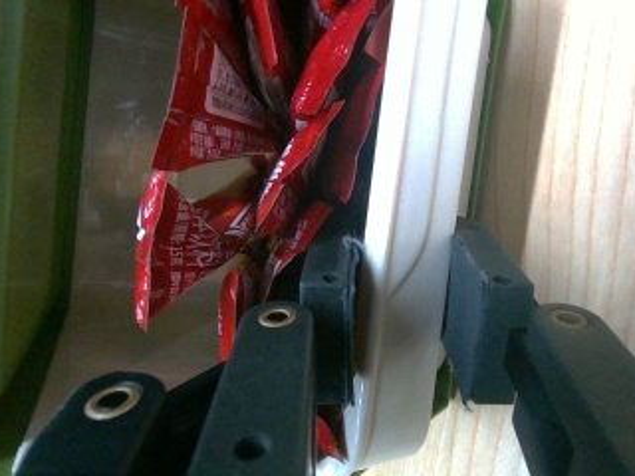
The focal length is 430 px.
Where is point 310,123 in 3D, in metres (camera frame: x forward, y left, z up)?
(0.080, 0.001, 0.021)

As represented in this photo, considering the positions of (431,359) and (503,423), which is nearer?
(431,359)

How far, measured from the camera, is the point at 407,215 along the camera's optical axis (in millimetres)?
73

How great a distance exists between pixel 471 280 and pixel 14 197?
8.5 centimetres

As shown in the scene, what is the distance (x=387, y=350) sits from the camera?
75mm

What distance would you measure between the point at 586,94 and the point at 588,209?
0.102 feet

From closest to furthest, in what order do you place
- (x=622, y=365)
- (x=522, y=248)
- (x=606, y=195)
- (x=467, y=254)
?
(x=622, y=365) < (x=467, y=254) < (x=606, y=195) < (x=522, y=248)

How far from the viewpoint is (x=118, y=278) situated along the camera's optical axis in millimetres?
196

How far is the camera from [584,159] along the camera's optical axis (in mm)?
107

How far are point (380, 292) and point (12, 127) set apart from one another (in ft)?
0.234

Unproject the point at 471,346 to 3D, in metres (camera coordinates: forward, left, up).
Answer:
(0.070, -0.026, -0.018)

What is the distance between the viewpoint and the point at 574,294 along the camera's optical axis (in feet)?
0.354

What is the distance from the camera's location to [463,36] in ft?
0.243

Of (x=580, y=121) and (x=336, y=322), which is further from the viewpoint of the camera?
(x=580, y=121)

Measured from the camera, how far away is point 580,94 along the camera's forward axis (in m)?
0.110

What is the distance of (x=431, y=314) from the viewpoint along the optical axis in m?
0.078

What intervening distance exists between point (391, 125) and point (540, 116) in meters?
0.074

